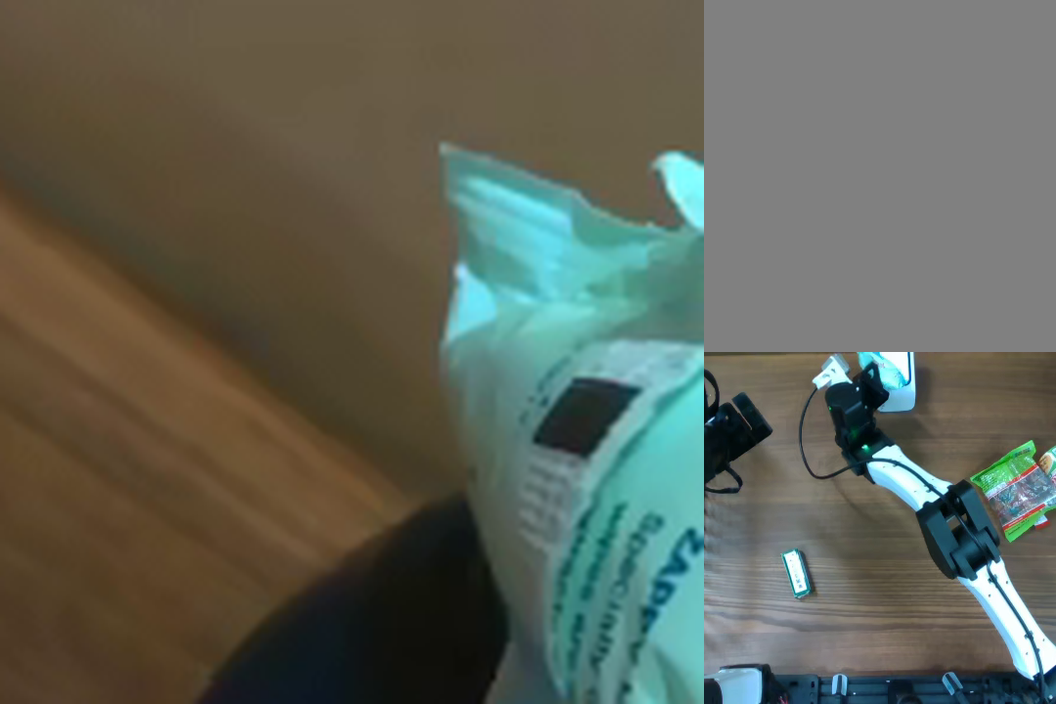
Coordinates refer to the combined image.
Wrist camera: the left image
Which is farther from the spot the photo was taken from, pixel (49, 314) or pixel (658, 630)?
pixel (49, 314)
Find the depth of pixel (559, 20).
202 millimetres
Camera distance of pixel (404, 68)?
213 millimetres
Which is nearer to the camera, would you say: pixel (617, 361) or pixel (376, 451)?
pixel (617, 361)
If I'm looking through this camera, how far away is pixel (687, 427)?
82 millimetres
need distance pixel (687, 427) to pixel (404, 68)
138 millimetres
